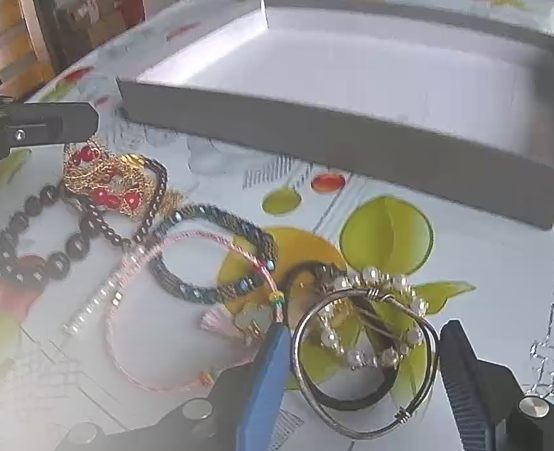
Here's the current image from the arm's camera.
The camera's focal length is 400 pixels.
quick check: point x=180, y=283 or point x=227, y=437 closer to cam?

Point x=227, y=437

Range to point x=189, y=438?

About 2.8 inches

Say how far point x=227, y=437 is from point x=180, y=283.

About 3.9 inches

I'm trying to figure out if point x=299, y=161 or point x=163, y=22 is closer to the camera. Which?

Point x=299, y=161

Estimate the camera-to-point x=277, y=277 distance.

About 6.5 inches

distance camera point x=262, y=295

About 6.2 inches

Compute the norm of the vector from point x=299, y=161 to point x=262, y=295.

About 3.5 inches

